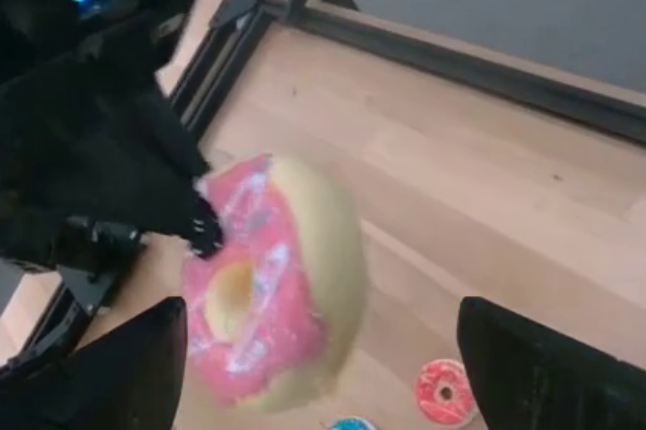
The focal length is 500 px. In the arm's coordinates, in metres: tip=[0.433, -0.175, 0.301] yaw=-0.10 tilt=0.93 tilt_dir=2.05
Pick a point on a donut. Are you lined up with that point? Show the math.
Donut: at (265, 303)
Going straight down, the gripper lands at: (561, 400)
Offset right in the image ≈ -0.026 m
Offset up in the image ≈ 0.010 m
Image right, in the arm's axes = (cos(yaw), sin(yaw)) = (cos(-0.10), sin(-0.10)) = (0.995, -0.100)
Image up, in the arm's axes = (-sin(yaw), cos(yaw)) = (0.100, 0.995)
Move = offset right · image right + offset up · image up = -0.026 · (0.995, -0.100) + 0.010 · (0.100, 0.995) = (-0.025, 0.013) m
New position = tip + move = (0.433, -0.175) + (-0.025, 0.013) = (0.408, -0.162) m
Length of the move = √((-0.025)² + 0.013²) = 0.028 m
Lined up (within 0.02 m)? 0.028 ≥ 0.02, so no
